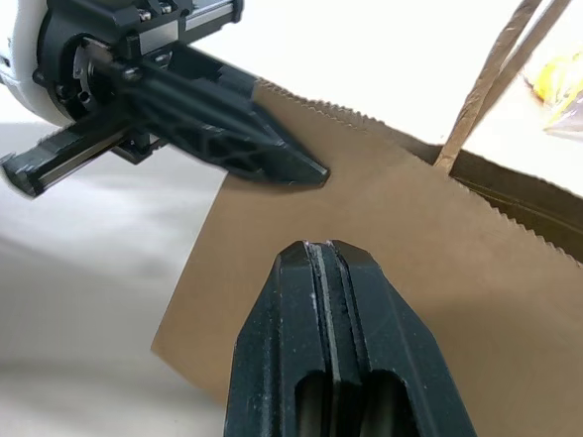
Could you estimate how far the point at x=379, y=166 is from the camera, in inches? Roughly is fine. 5 in
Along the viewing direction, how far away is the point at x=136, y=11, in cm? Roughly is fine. 12 cm
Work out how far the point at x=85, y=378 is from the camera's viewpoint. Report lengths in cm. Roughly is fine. 17 cm
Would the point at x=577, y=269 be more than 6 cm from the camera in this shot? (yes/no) Yes
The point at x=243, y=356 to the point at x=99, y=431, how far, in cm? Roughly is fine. 14 cm
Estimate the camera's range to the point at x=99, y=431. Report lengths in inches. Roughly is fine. 6 in
